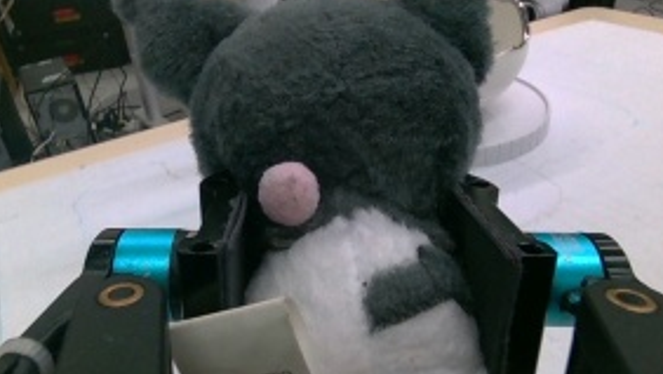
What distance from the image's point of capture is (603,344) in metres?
0.065

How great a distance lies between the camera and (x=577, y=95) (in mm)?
455

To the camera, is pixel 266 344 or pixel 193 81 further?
pixel 193 81

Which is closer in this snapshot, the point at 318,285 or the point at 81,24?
the point at 318,285

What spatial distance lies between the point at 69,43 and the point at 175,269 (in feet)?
9.265

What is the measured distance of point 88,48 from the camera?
250.8cm

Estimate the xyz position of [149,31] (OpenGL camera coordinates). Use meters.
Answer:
(-0.035, 0.030, -0.096)

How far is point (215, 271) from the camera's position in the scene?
0.255 feet

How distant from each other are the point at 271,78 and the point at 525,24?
0.346 metres

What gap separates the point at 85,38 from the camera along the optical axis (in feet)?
8.163

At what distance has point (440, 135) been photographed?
0.087 metres

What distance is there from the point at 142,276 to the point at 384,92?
47mm

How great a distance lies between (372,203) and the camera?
0.087 meters

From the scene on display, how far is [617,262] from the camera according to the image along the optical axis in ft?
0.276

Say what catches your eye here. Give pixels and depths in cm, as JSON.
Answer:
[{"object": "paper tag", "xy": [250, 356], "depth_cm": 7.2}, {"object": "grey-and-white plush toy", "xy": [337, 175], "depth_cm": 8.6}]

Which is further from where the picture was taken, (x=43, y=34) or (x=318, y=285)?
(x=43, y=34)

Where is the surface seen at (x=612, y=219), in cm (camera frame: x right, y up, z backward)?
(16.1, -1.9, -30.6)
